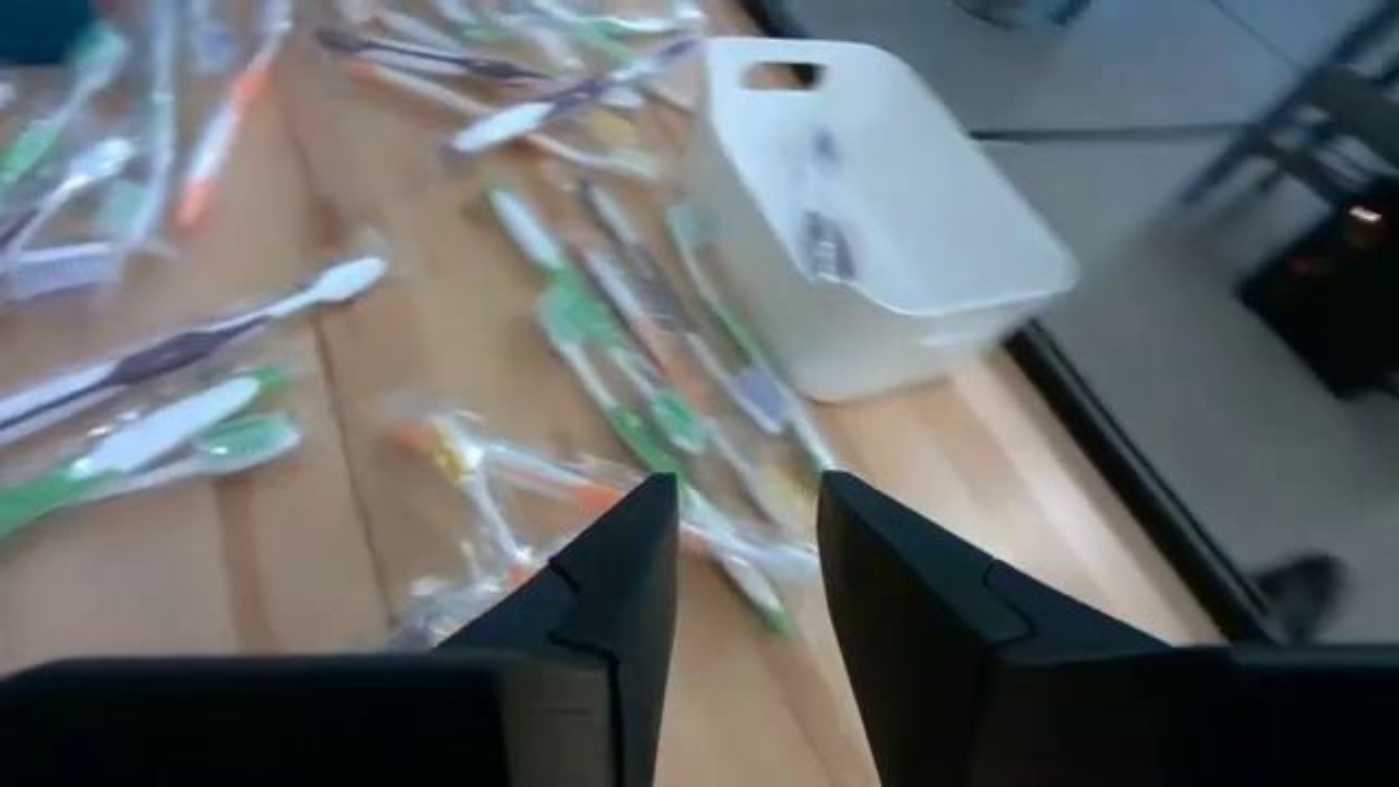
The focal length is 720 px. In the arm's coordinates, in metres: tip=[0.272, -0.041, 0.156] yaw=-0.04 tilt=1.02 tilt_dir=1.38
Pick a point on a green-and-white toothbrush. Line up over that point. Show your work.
Green-and-white toothbrush: at (143, 440)
Where the gripper would land: (605, 734)
Error right in the image ≈ -0.167 m
Error up in the image ≈ 0.076 m
Image right, in the arm's axes = (cos(yaw), sin(yaw)) = (cos(-0.04), sin(-0.04)) = (0.999, -0.040)
Image up, in the arm's axes = (-sin(yaw), cos(yaw)) = (0.040, 0.999)
Move = error right × image right + error up × image up = -0.167 × (0.999, -0.040) + 0.076 × (0.040, 0.999) = (-0.164, 0.083) m
Goal = tip + move = (0.272, -0.041) + (-0.164, 0.083) = (0.108, 0.042) m
Distance to move = √((-0.164)² + 0.083²) = 0.184 m
Lined up before the move (within 0.02 m)? 0.184 ≥ 0.02, so no
